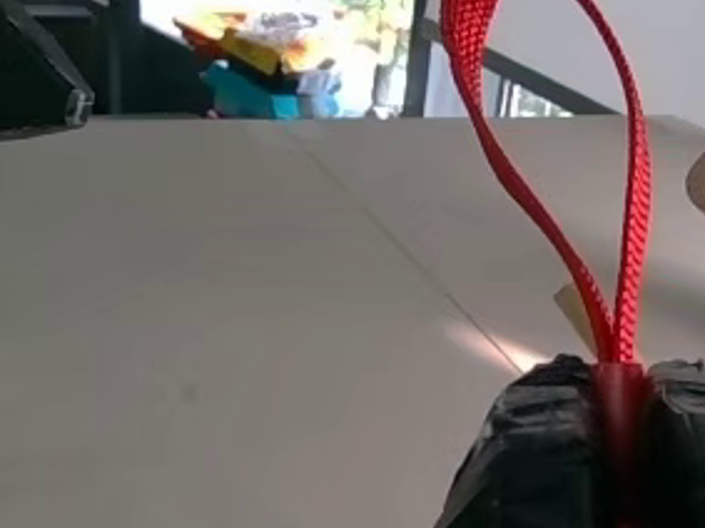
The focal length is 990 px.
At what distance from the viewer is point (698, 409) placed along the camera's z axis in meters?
0.078

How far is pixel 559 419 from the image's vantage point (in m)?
0.080

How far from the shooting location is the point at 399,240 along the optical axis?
1.873 ft

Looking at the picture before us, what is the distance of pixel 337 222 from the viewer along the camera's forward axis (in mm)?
587

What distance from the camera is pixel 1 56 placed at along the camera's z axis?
0.575 feet

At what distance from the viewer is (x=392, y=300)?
19.84 inches

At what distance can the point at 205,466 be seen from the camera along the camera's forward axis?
0.370 metres

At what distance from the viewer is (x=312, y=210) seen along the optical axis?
60.4cm

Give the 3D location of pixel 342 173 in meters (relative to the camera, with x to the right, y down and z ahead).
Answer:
(-0.005, -0.060, 0.664)

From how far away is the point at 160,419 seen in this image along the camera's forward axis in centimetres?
39.6
